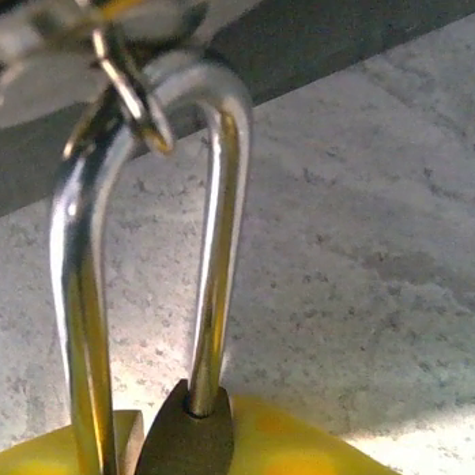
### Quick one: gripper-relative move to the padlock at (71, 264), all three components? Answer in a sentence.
To land the fingertips on the padlock at (71, 264), translate the gripper 9 millimeters left, 48 millimeters up and 25 millimeters back.

